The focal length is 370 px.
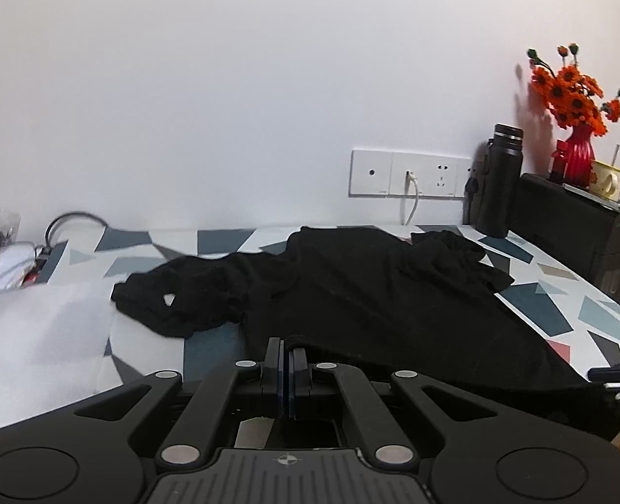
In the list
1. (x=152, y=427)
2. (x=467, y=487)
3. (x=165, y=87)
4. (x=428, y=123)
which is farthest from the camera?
(x=428, y=123)

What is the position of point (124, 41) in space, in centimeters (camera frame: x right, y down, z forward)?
(-31.1, -36.5, 49.0)

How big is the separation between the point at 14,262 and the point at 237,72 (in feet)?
1.689

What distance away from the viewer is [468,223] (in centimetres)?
78.1

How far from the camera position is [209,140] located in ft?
1.960

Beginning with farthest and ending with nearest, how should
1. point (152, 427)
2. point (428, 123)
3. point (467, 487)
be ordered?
point (428, 123), point (152, 427), point (467, 487)

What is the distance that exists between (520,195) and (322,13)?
1.921 feet

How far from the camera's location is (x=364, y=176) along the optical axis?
68.9 cm

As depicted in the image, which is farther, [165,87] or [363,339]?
[165,87]

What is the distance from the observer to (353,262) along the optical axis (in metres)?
0.539

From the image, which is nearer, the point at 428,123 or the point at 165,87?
the point at 165,87

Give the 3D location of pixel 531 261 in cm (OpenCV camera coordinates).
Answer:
(43.3, 1.5, 61.6)

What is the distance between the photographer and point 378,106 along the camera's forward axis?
0.643 meters

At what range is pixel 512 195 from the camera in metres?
0.681

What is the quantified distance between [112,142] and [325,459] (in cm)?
64.6

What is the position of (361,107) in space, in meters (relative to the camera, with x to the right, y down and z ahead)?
(0.097, -0.267, 0.635)

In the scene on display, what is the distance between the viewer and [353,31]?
576mm

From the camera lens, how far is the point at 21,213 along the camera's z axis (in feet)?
1.778

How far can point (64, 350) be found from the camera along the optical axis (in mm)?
316

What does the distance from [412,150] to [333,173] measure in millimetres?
171

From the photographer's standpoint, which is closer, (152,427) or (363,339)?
(152,427)

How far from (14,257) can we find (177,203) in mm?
332

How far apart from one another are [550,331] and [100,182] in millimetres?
756
